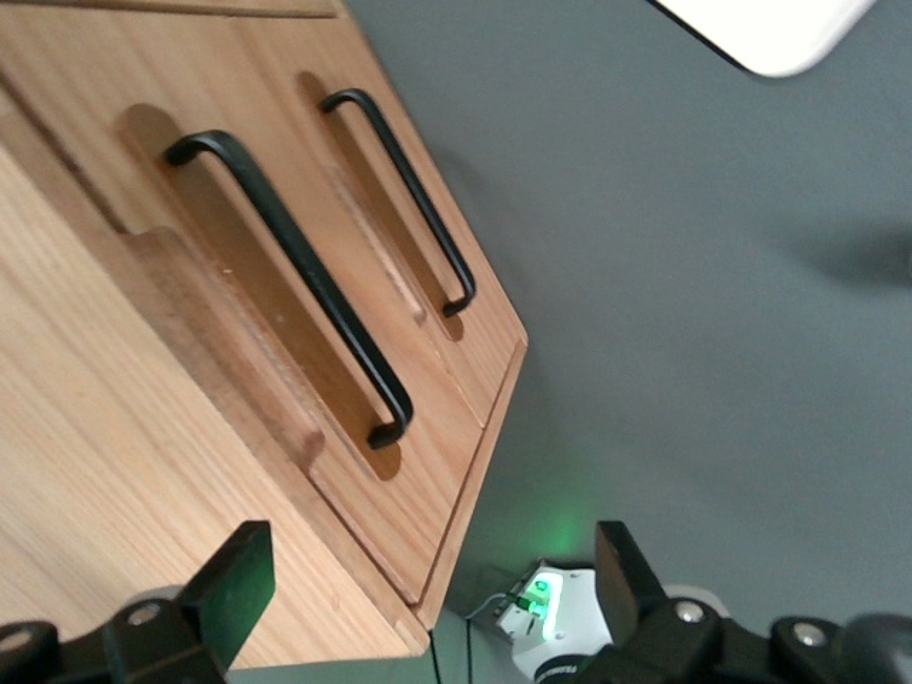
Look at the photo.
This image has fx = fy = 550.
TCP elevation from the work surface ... 380 mm
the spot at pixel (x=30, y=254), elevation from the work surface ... 339 mm
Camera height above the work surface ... 477 mm
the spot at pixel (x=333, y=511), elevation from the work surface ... 325 mm
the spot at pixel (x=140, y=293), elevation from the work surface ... 332 mm
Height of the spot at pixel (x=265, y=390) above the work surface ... 312 mm
